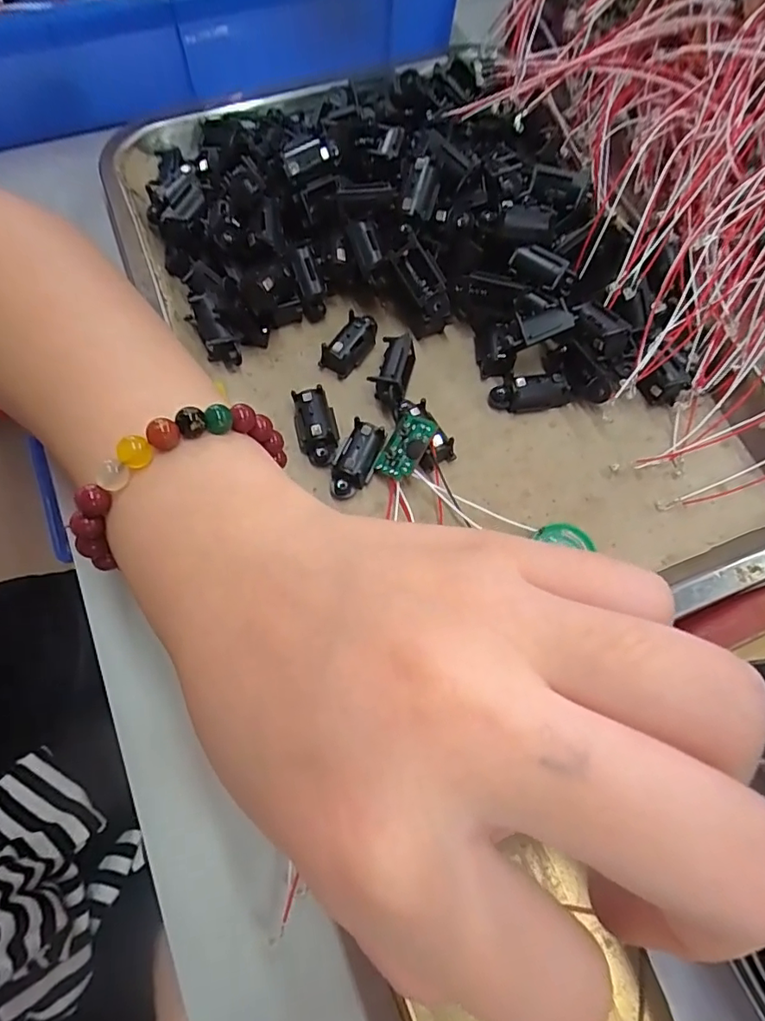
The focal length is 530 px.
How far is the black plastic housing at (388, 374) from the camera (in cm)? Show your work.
Edges: (405, 333), (384, 410)
True size ≈ 3.8 cm
Size in pixels = √((405 - 384)² + (410 - 333)²) = 80 px
Distance from the camera = focal length × true size / size in pixels = 530 × 3.8 / 80 = 25.2 cm
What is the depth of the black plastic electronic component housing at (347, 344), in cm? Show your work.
Edges: (372, 317), (329, 370)
True size ≈ 3.3 cm
Size in pixels = √((372 - 329)² + (370 - 317)²) = 68 px
Distance from the camera = focal length × true size / size in pixels = 530 × 3.3 / 68 = 25.7 cm
